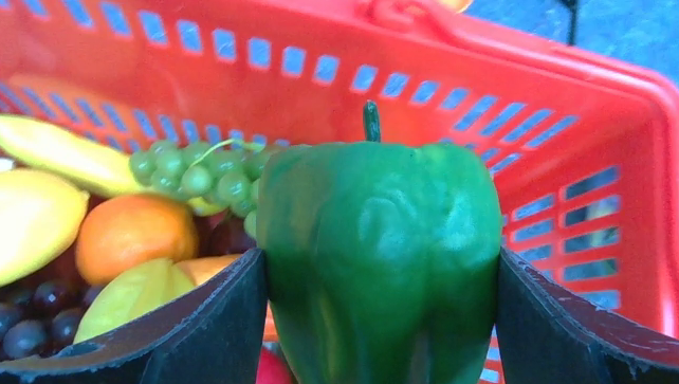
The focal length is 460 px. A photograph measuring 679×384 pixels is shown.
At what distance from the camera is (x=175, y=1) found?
0.19m

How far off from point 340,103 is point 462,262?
0.15 metres

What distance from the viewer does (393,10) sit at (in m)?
0.18

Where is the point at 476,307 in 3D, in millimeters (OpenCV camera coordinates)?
(39, 33, 125)

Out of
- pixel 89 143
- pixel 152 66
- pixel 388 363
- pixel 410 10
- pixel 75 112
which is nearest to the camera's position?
pixel 388 363

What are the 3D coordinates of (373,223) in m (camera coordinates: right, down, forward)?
(0.009, 0.008, 0.112)

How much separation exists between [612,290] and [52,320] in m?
0.30

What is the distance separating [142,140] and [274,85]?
0.453 ft

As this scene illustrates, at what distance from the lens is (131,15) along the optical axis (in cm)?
20.8

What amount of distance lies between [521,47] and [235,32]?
12.4 centimetres

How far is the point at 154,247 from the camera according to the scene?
301 millimetres

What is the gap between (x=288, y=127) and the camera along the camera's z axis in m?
0.28

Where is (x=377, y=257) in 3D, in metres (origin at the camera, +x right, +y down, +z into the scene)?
(0.009, 0.016, 0.111)

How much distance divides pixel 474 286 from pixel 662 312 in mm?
116

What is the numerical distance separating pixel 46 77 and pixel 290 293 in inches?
8.93

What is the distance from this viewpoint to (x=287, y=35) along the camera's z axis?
202 mm

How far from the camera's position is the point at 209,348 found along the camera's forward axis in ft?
0.31

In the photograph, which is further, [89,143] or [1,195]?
[89,143]

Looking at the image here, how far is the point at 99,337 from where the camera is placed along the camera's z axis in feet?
0.28

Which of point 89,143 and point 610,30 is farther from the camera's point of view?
point 610,30

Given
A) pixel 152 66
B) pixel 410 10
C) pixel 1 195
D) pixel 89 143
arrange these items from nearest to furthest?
1. pixel 410 10
2. pixel 152 66
3. pixel 1 195
4. pixel 89 143

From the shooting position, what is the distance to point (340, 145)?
0.13 metres

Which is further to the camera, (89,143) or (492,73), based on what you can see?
(89,143)
